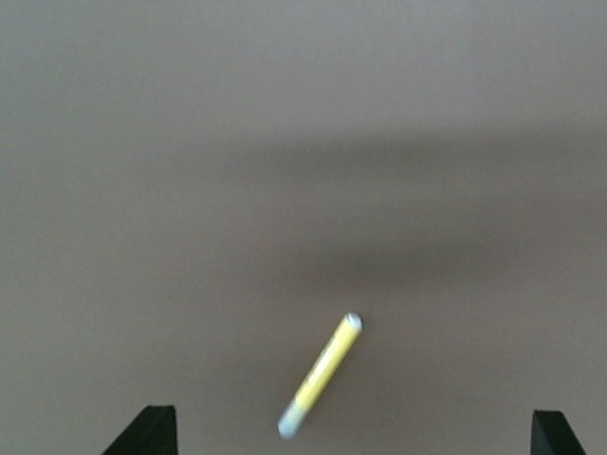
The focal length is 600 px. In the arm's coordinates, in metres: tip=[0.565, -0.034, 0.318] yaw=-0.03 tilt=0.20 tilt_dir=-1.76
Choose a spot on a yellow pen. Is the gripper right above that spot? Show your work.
Yellow pen: at (342, 339)
Where the gripper would land: (392, 159)
Error right in the image ≈ -0.046 m
Error up in the image ≈ -0.155 m
Image right, in the arm's axes = (cos(yaw), sin(yaw)) = (cos(-0.03), sin(-0.03)) = (1.000, -0.030)
Image up, in the arm's axes = (-sin(yaw), cos(yaw)) = (0.030, 1.000)
Move = error right × image right + error up × image up = -0.046 × (1.000, -0.030) + (-0.155) × (0.030, 1.000) = (-0.051, -0.154) m
Target = tip + move = (0.565, -0.034) + (-0.051, -0.154) = (0.514, -0.188) m
Distance to move = √((-0.051)² + (-0.154)²) = 0.162 m
Lined up (within 0.02 m)? 0.162 ≥ 0.02, so no
